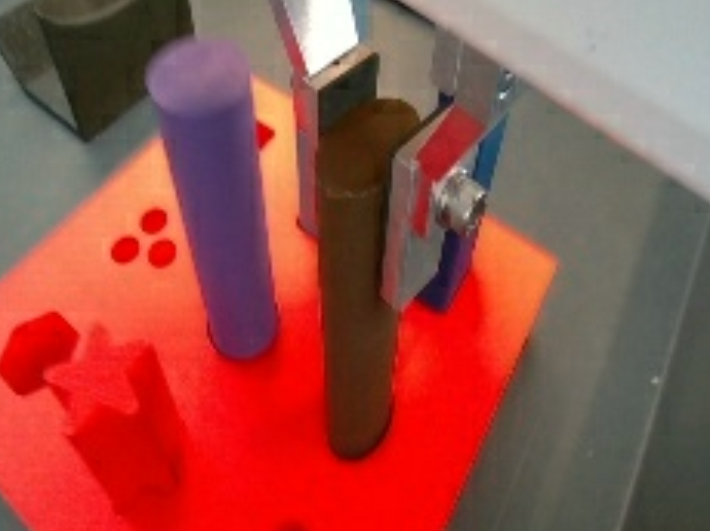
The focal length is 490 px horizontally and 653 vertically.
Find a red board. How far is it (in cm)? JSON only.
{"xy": [263, 529], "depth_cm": 19.0}
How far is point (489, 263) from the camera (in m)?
0.25
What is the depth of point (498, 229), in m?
0.26
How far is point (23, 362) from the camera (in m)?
0.23
